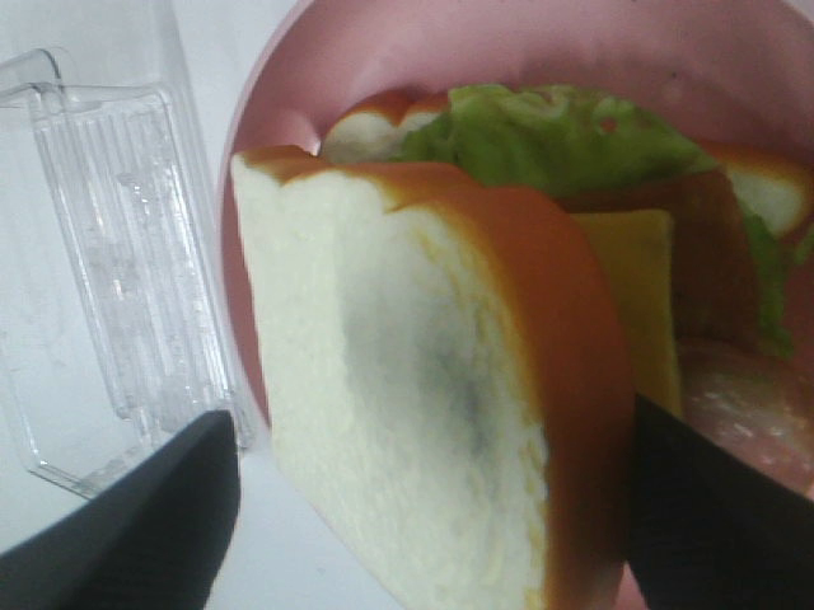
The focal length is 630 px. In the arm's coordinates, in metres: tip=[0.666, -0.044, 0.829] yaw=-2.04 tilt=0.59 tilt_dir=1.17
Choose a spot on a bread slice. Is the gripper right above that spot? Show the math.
Bread slice: at (445, 350)
Going straight down, the gripper lands at: (433, 496)
Error right in the image: about 0.001 m
Error up in the image: about 0.031 m
Image right, in the arm's axes = (cos(yaw), sin(yaw)) = (cos(-2.04), sin(-2.04)) = (-0.452, -0.892)
Image up, in the arm's axes = (-sin(yaw), cos(yaw)) = (0.892, -0.452)
Move = error right * image right + error up * image up = 0.001 * (-0.452, -0.892) + 0.031 * (0.892, -0.452) = (0.027, -0.015) m
Target = tip + move = (0.666, -0.044) + (0.027, -0.015) = (0.693, -0.059) m
Length of the move = sqrt(0.027^2 + (-0.015)^2) = 0.031 m
Lined up (within 0.02 m)? 0.031 >= 0.02, so no
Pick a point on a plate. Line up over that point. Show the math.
Plate: at (725, 66)
Going straight down, the gripper lands at: (433, 496)
Error right in the image: about 0.023 m
Error up in the image: about 0.071 m
Image right, in the arm's axes = (cos(yaw), sin(yaw)) = (cos(-2.04), sin(-2.04)) = (-0.452, -0.892)
Image up, in the arm's axes = (-sin(yaw), cos(yaw)) = (0.892, -0.452)
Move = error right * image right + error up * image up = 0.023 * (-0.452, -0.892) + 0.071 * (0.892, -0.452) = (0.053, -0.053) m
Target = tip + move = (0.666, -0.044) + (0.053, -0.053) = (0.719, -0.097) m
Length of the move = sqrt(0.053^2 + (-0.053)^2) = 0.075 m
Lined up already (within 0.02 m)? 0.075 >= 0.02, so no
